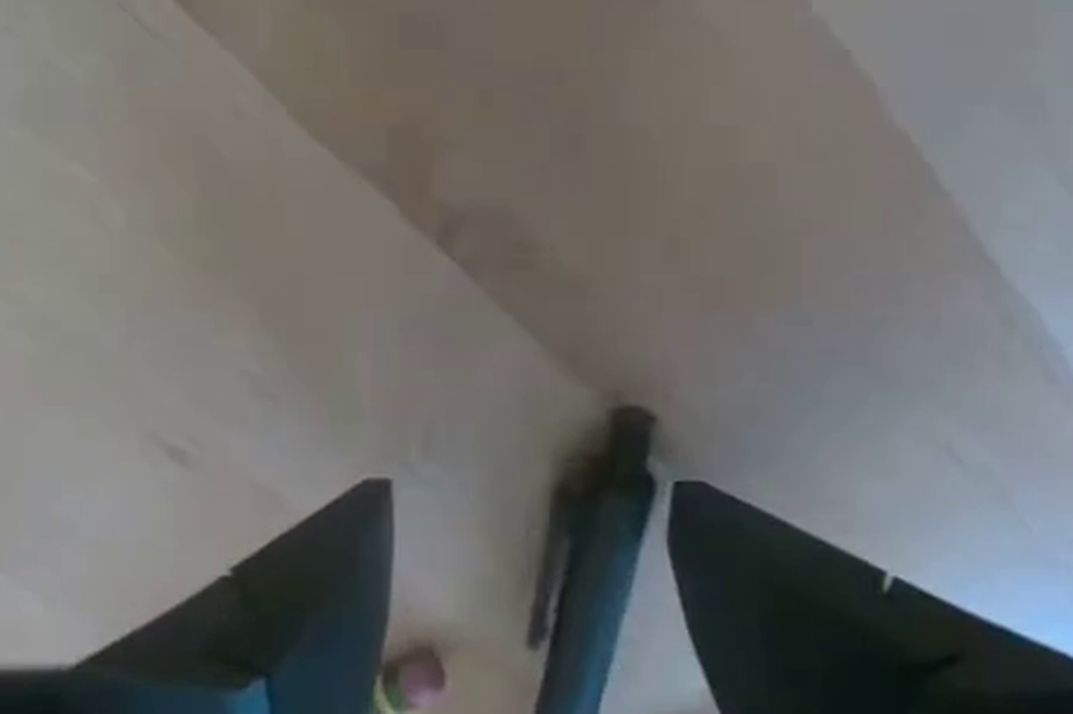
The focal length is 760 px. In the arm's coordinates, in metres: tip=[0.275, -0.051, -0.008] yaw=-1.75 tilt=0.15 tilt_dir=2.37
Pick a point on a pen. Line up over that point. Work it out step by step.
Pen: at (590, 609)
Spot straight below the gripper: (546, 513)
Gap right in the image: about 0.006 m
Gap up in the image: about -0.013 m
Image right, in the arm's axes = (cos(yaw), sin(yaw)) = (cos(-1.75), sin(-1.75)) = (-0.178, -0.984)
Image up, in the arm's axes = (-sin(yaw), cos(yaw)) = (0.984, -0.178)
Move = gap right * image right + gap up * image up = 0.006 * (-0.178, -0.984) + (-0.013) * (0.984, -0.178) = (-0.014, -0.004) m
Goal = tip + move = (0.275, -0.051) + (-0.014, -0.004) = (0.261, -0.055) m
Length of the move = sqrt((-0.014)^2 + (-0.004)^2) = 0.015 m
Already lined up (within 0.02 m)? 0.015 < 0.02, so yes
